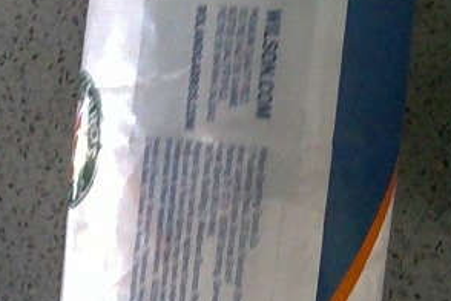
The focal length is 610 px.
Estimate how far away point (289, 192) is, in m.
0.112
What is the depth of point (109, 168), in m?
0.121
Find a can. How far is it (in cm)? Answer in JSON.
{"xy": [232, 203], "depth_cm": 11.2}
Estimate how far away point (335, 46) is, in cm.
11.2
